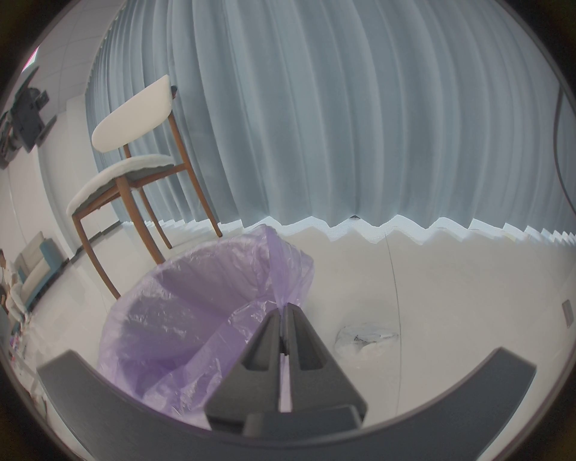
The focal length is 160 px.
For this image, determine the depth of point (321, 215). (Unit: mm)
637 mm
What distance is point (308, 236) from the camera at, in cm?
60.2 cm
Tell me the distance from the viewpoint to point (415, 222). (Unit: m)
0.498 m
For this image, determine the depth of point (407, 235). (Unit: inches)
18.1 in
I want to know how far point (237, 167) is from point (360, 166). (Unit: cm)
48.4 cm
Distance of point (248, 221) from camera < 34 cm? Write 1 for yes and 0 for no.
0
